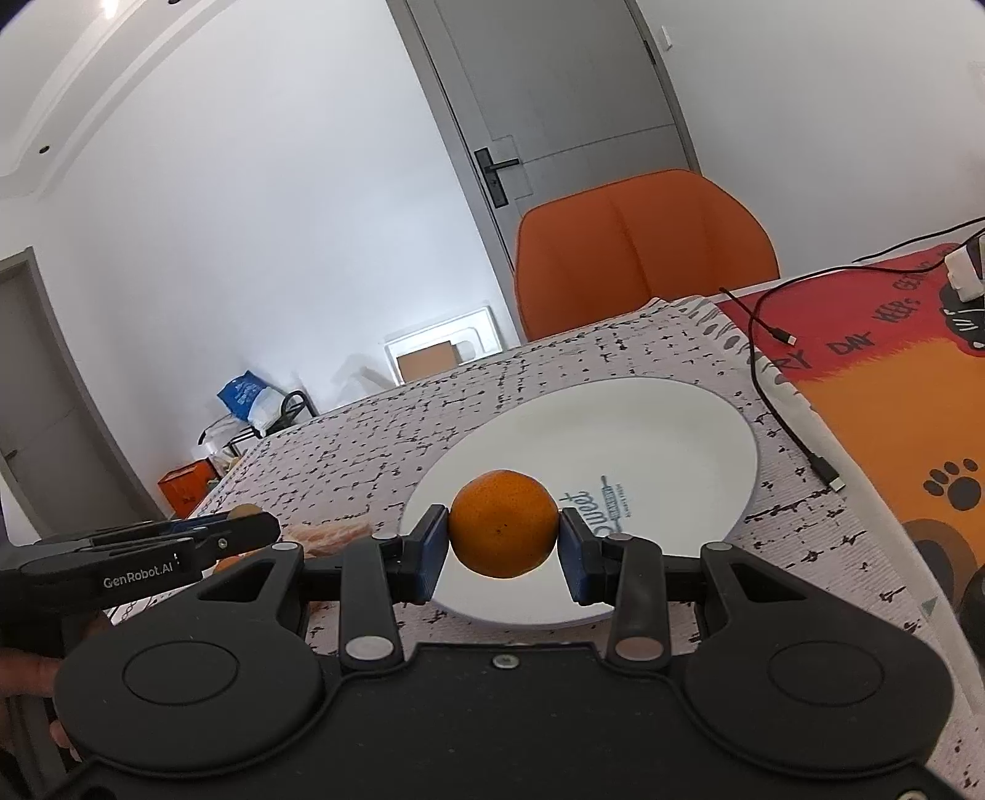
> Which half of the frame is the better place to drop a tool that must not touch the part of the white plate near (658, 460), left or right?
left
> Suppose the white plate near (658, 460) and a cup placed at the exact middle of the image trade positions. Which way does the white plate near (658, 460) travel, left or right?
left
